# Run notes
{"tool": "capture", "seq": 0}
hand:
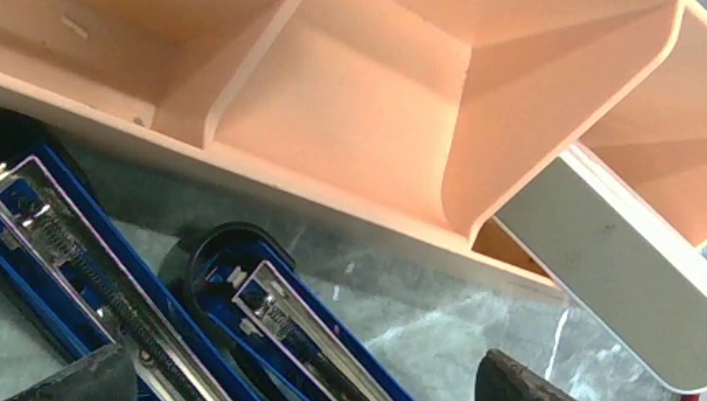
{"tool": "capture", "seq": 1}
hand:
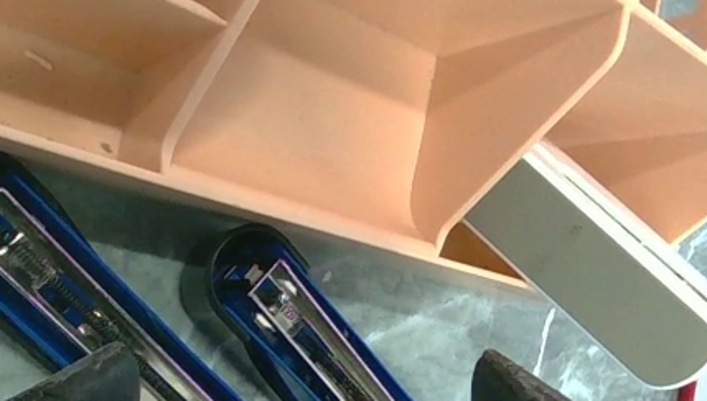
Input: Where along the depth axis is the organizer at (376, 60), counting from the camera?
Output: Approx. 20.2 centimetres.
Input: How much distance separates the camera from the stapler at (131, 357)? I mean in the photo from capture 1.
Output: Approx. 13.9 centimetres.
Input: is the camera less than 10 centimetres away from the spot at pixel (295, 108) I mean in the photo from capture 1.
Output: Nope.
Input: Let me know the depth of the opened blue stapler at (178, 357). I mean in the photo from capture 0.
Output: Approx. 16.5 centimetres.
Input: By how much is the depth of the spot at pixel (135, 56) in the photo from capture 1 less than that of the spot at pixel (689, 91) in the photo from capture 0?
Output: 4.1 centimetres.
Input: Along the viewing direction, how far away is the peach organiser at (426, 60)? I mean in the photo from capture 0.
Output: Approx. 20.1 centimetres.
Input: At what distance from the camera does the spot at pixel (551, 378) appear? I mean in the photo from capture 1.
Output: Approx. 28.4 centimetres.
